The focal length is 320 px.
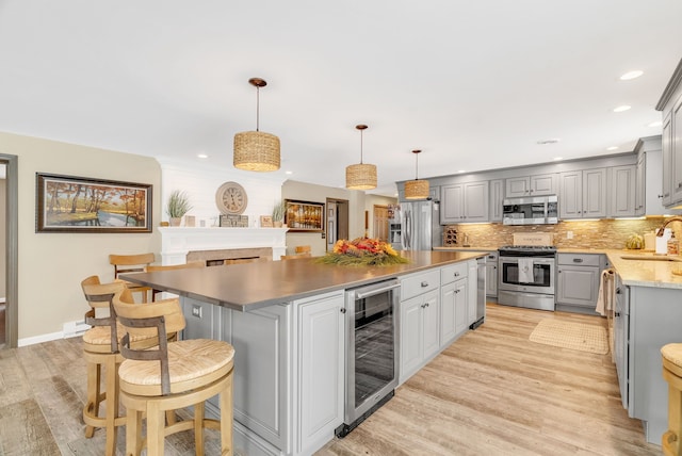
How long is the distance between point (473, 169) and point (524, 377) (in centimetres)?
408

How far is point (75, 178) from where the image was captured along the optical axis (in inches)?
158

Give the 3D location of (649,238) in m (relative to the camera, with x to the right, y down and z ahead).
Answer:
(4.39, 0.14, 4.57)

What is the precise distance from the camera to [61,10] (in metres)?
1.68

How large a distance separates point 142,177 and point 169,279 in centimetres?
332

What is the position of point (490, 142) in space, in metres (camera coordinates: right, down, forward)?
(1.94, -1.11, 4.15)

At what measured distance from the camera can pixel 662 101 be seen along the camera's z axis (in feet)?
9.31

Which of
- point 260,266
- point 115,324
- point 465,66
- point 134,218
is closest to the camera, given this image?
point 115,324

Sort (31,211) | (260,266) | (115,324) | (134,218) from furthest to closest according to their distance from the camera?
(134,218) → (31,211) → (260,266) → (115,324)

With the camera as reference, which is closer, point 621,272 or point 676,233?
point 621,272

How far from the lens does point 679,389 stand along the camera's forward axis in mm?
1432

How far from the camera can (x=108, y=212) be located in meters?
4.30

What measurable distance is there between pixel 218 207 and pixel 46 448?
4.08 meters

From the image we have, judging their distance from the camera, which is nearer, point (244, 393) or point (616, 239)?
point (244, 393)

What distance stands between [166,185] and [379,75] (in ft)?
12.8

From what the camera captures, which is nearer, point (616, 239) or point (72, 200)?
point (72, 200)

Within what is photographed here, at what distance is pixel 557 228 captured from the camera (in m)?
5.65

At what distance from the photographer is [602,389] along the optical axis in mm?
2516

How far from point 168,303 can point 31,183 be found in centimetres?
380

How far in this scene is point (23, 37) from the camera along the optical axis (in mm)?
1919

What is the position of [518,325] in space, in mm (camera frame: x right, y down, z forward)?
(2347, 1290, 4246)

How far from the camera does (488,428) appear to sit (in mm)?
2014

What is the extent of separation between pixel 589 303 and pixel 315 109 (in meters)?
4.88
